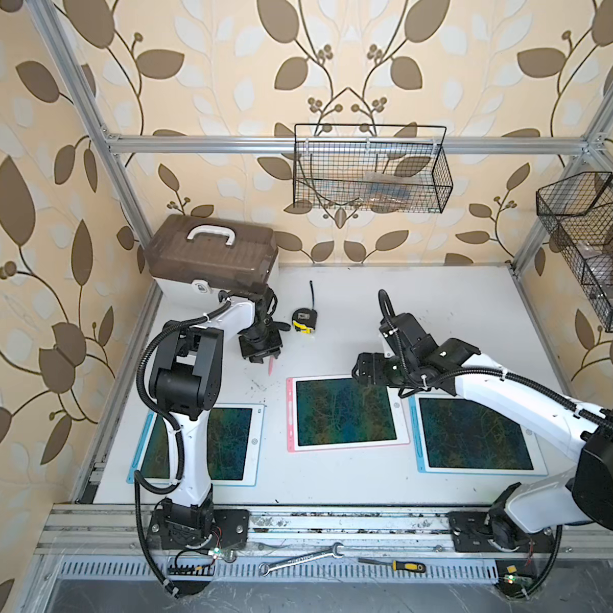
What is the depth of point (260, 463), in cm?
85.0
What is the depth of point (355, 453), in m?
0.865
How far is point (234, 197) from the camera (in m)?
1.066
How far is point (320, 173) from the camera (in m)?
0.970
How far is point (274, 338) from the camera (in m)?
0.930
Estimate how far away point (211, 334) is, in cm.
57.2
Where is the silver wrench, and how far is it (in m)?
(332, 551), 0.731 m
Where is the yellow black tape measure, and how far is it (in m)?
(304, 321), 1.071 m
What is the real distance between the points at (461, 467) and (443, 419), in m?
0.110
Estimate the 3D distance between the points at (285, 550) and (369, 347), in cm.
51.7
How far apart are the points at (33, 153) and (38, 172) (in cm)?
4.0
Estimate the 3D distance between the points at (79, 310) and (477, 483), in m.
0.985
